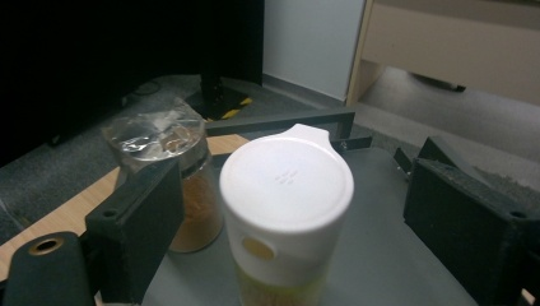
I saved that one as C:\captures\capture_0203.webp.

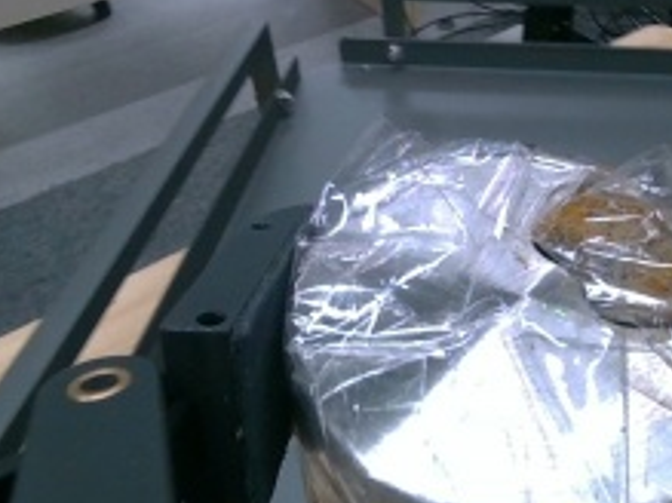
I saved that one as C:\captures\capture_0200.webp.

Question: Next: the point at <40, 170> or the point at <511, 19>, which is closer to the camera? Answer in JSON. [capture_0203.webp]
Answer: {"answer": "point at <511, 19>"}

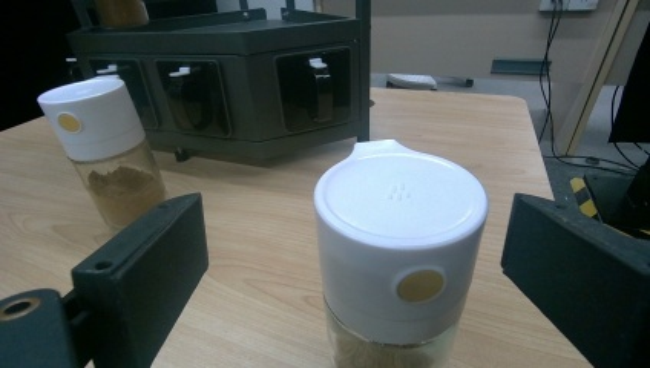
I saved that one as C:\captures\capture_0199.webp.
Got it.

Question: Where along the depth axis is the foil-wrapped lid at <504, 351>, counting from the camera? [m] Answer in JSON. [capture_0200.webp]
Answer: {"answer_m": 0.07}

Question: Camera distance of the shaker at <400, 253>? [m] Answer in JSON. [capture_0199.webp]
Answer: {"answer_m": 0.09}

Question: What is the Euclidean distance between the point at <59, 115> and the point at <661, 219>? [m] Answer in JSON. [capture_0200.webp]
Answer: {"answer_m": 1.95}

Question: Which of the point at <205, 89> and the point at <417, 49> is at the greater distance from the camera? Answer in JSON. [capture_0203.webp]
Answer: {"answer": "point at <205, 89>"}

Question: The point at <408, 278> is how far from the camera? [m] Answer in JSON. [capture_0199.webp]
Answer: {"answer_m": 0.09}

